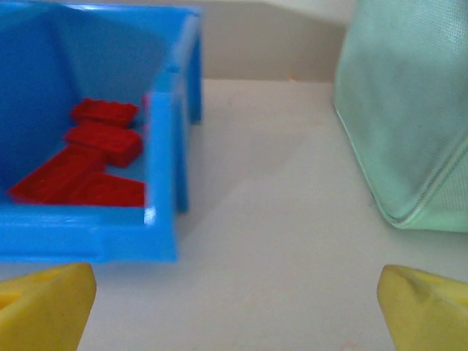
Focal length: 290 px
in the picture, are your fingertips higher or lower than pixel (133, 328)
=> higher
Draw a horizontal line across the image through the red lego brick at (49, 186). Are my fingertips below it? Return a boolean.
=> true
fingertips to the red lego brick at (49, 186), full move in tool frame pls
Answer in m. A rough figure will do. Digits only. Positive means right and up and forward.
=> [-0.14, -0.03, 0.11]
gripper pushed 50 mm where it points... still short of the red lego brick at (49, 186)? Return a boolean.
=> true
